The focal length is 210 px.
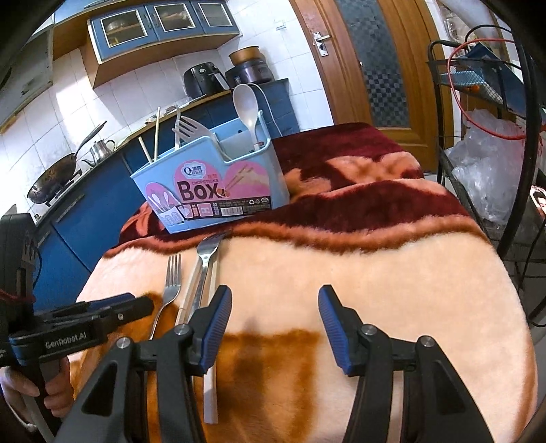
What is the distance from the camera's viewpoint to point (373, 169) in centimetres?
24.1

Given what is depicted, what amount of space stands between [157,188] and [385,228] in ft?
0.846

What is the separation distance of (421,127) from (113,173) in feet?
5.363

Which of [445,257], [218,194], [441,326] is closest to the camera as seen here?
[441,326]

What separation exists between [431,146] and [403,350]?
1.470m

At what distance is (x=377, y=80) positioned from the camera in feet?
2.906

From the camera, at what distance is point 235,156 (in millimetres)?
255

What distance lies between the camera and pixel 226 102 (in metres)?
0.922

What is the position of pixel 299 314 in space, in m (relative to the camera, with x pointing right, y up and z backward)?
(0.017, -0.051, -0.130)

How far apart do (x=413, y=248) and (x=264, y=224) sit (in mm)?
144

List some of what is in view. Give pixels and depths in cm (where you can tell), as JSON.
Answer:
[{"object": "wooden door", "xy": [369, 61]}, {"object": "wok", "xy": [51, 177]}, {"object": "white spoon", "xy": [246, 102], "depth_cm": 20.3}, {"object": "light blue utensil box", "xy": [212, 191], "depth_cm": 22.8}, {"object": "kettle", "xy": [101, 148]}, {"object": "short fork", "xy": [172, 279], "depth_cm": 19.7}]

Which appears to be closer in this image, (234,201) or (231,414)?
(231,414)

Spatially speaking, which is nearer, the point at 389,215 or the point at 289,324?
the point at 289,324

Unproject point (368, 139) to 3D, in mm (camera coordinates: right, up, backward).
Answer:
(166, 172, -313)

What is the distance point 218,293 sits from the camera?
0.108 metres

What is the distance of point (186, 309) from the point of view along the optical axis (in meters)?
0.157

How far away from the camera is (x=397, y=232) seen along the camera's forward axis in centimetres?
15.0

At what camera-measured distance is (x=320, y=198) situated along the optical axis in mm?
214
